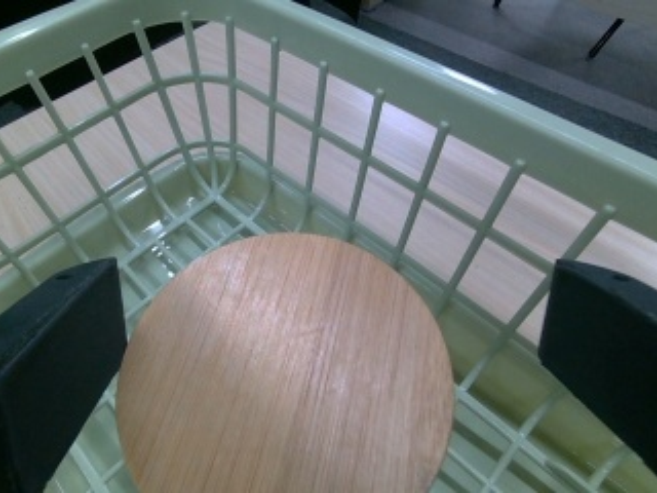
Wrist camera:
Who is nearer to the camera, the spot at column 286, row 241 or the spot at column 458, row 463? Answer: The nearer one is the spot at column 286, row 241.
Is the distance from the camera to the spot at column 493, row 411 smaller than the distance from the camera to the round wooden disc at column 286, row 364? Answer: No
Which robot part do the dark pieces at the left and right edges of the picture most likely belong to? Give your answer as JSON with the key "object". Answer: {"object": "gripper"}
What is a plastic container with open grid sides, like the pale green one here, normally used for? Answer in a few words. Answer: Holding or carrying items
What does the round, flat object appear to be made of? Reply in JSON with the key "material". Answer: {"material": "wood"}
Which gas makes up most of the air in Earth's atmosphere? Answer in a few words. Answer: Nitrogen
